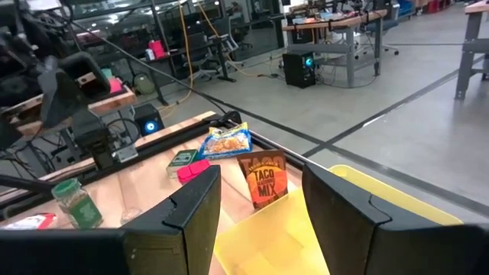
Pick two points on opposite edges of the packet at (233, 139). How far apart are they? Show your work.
Actual span ~ 13.9 cm
Endpoints: (201, 145), (251, 137)
Apparent span = sqrt((251 - 201)**2 + (145 - 137)**2) = 51 px
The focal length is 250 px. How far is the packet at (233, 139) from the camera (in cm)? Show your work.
Depth = focal length * actual span / apparent span = 250 * 13.9 / 51 = 68.1 cm
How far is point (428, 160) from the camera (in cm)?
176.2
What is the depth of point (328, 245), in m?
0.09
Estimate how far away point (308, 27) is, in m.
3.33
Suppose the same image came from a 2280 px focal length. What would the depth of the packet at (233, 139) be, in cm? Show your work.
Depth = focal length * actual span / apparent span = 2280 * 13.9 / 51 = 621.4 cm
